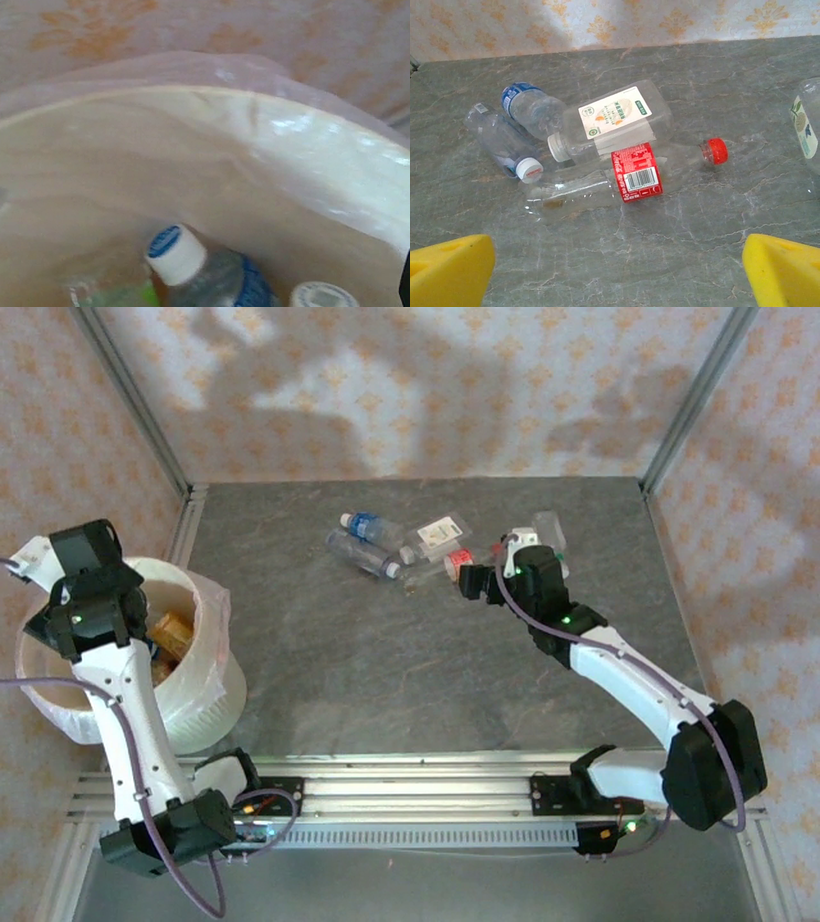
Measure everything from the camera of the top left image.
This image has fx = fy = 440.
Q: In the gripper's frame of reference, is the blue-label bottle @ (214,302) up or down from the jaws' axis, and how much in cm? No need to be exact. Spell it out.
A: Thirteen centimetres down
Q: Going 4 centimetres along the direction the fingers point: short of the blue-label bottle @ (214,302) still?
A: Yes
